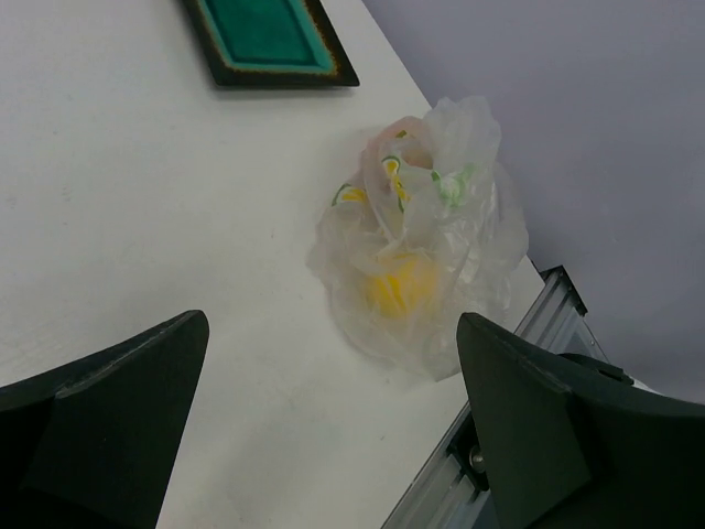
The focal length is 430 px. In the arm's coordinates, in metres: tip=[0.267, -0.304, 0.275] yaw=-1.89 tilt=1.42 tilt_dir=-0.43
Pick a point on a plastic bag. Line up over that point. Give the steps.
Plastic bag: at (416, 269)
Spot straight below the gripper: (161, 421)
Error right in the picture ≈ 0.217 m
Error up in the picture ≈ 0.171 m
Picture right, in the arm's axes = (cos(yaw), sin(yaw)) = (cos(-1.89), sin(-1.89)) = (-0.314, -0.949)
Picture up, in the arm's axes = (-sin(yaw), cos(yaw)) = (0.949, -0.314)
Move = error right × picture right + error up × picture up = 0.217 × (-0.314, -0.949) + 0.171 × (0.949, -0.314) = (0.094, -0.260) m
Target = tip + move = (0.267, -0.304) + (0.094, -0.260) = (0.361, -0.564) m
Length of the move = √(0.094² + (-0.260)²) = 0.276 m
Lined up already (within 0.02 m)? 0.276 ≥ 0.02, so no
